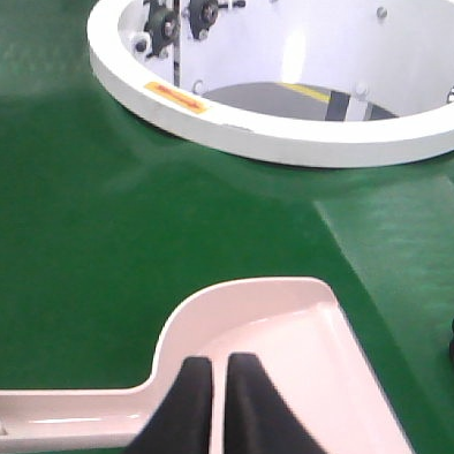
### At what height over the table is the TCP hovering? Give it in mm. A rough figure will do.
235

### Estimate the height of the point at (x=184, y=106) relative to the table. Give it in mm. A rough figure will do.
39

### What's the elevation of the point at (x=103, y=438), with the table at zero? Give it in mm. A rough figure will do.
66

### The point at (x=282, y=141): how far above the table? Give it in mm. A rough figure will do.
33

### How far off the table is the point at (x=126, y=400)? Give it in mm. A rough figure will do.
66

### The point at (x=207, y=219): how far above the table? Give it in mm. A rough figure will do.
0

